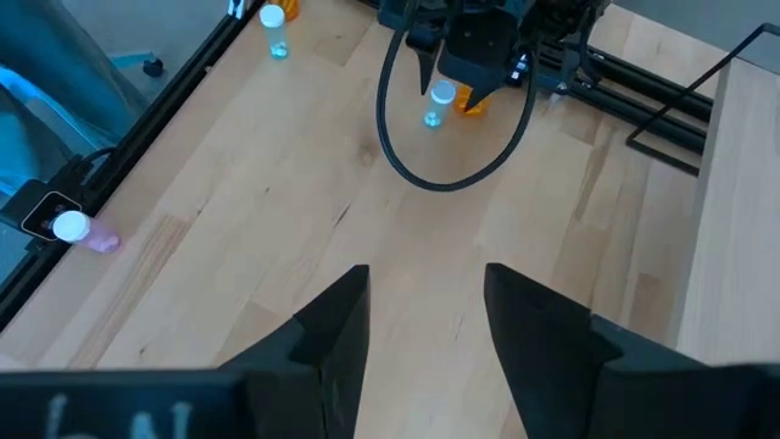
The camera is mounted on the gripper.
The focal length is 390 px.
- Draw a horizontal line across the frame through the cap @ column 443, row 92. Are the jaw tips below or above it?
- Below
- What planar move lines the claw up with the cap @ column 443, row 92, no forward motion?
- 4.7 centimetres to the right; 3.2 centimetres up
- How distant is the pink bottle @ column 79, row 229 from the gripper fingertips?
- Around 37.6 centimetres
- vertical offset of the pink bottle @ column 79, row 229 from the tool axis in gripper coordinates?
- 7.8 centimetres down
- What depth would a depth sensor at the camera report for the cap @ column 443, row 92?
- Around 43.1 centimetres
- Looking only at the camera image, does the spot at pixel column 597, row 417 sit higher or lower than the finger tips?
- Lower
